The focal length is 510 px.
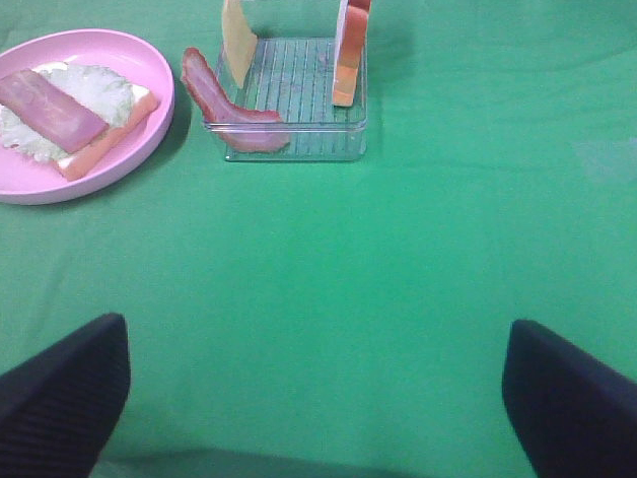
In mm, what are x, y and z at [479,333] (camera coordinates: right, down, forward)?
(105, 61, 333)

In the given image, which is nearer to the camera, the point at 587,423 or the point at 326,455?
the point at 587,423

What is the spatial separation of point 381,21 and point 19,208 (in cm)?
37.7

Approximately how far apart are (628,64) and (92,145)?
1.564 feet

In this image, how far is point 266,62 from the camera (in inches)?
19.34

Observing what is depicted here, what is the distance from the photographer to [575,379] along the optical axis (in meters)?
0.094

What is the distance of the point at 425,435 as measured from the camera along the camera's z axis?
303mm

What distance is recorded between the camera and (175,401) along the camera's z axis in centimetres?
32.3

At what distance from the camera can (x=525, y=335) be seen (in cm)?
11.2

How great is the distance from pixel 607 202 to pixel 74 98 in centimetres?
44.4

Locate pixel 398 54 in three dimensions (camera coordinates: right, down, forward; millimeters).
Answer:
(77, -178, 486)

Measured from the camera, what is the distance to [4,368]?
1.118 ft

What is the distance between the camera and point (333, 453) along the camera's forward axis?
30.2 centimetres

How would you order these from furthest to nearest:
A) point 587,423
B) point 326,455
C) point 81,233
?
point 81,233
point 326,455
point 587,423

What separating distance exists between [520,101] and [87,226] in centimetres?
37.6

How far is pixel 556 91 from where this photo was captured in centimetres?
44.6

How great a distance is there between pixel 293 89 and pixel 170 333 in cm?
24.8

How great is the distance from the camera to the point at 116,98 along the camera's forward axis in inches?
17.41

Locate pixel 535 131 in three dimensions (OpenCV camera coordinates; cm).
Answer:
(18.1, -9.0, 42.3)

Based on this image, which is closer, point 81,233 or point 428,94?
point 81,233

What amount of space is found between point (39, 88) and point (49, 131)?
2.30 inches

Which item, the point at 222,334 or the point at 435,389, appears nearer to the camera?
the point at 435,389

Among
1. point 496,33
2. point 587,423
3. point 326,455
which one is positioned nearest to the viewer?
point 587,423
